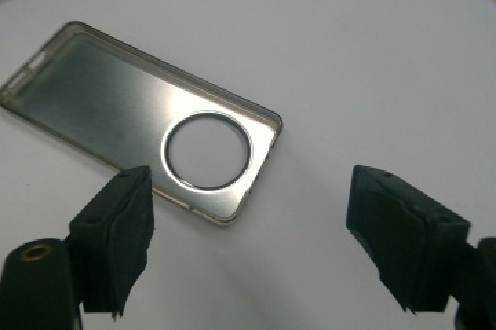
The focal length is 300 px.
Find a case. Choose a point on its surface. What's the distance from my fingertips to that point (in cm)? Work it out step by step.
Where the fingertips would meet: pixel (247, 182), depth ≈ 11.2 cm
Case: pixel (104, 103), depth ≈ 19.6 cm
Forward = object depth - fingertip depth = 19.6 - 11.2 = 8.4 cm
Right of the fingertips ≈ -8.7 cm
Down from the fingertips ≈ -4.7 cm
Straight-line distance = sqrt(forward^2 + right^2 + down^2) = sqrt(8.4^2 + (-8.7)^2 + (-4.7)^2) = 13.0 cm
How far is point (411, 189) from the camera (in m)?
0.081
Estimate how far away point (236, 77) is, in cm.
21.2
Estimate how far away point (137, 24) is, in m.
0.222
